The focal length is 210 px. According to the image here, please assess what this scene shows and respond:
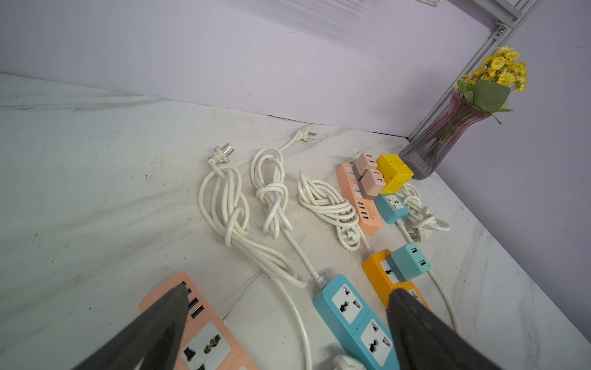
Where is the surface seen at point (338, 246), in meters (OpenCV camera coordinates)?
(0.083, 0.106, 0.365)

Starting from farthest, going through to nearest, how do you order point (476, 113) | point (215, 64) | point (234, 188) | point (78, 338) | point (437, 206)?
point (437, 206) → point (476, 113) → point (215, 64) → point (234, 188) → point (78, 338)

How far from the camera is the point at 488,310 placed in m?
0.39

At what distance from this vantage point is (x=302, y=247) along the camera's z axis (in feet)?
1.12

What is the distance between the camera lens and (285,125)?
1.865 ft

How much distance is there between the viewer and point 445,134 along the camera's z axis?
0.54m

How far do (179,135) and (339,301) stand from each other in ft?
1.28

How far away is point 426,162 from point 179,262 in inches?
25.19

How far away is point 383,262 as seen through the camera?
0.34 metres

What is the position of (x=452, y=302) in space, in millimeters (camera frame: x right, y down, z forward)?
(290, 202, 370)

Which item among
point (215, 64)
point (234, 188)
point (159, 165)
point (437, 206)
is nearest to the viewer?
point (234, 188)

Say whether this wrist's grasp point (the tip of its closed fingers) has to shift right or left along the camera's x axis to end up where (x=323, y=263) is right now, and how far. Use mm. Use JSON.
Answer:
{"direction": "right", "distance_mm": 51}

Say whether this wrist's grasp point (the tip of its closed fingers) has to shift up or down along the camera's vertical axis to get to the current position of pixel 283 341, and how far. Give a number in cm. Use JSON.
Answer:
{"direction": "down", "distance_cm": 12.8}

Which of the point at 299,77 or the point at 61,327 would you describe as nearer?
the point at 61,327

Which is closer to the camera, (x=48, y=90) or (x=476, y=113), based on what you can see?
(x=48, y=90)

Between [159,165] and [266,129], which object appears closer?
[159,165]

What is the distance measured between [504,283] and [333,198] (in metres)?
0.43

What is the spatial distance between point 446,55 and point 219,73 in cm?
63.0

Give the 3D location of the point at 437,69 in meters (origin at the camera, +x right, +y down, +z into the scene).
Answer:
(0.438, -0.316, 0.619)

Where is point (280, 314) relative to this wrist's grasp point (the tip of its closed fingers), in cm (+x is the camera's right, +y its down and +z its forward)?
(-1.4, 10.8, 17.0)

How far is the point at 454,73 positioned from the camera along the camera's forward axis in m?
0.65

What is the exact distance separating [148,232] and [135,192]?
2.73 inches

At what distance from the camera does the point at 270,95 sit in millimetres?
524

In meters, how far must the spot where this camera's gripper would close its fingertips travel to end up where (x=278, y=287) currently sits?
0.21

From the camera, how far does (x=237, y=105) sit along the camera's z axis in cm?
51.9

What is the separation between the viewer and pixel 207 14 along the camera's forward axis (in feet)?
1.25

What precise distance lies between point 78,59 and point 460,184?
1.00 metres
